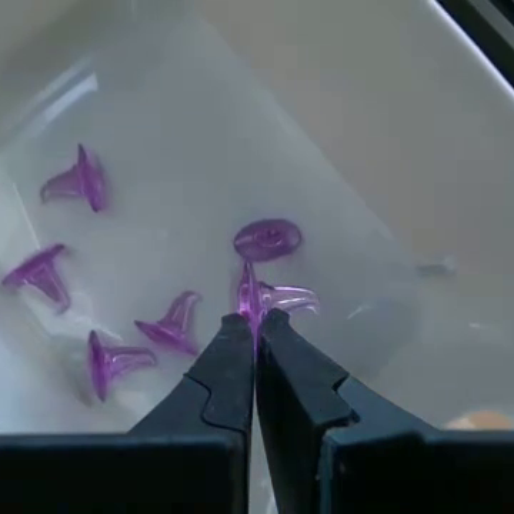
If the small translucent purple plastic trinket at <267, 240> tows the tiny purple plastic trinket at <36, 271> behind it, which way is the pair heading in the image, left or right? right
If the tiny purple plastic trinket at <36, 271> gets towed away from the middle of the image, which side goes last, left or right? right
